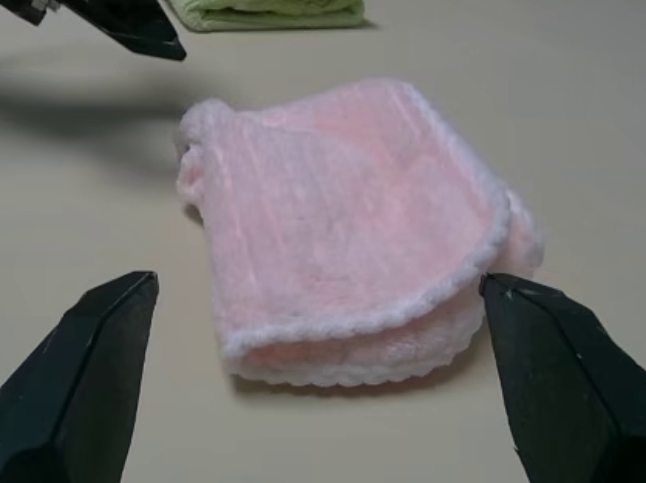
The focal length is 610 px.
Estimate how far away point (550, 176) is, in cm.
36.4
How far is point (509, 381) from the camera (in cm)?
10.9
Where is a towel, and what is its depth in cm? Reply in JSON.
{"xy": [348, 233], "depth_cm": 24.6}
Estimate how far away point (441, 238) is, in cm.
23.9
